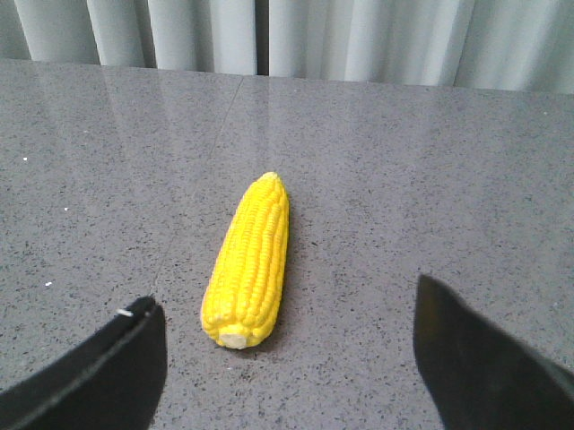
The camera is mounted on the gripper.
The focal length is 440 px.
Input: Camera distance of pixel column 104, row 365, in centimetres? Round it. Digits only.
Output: 8
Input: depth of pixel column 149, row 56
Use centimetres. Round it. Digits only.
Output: 70
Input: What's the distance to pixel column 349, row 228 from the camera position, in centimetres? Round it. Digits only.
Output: 40
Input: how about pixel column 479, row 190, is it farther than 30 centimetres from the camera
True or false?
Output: True.
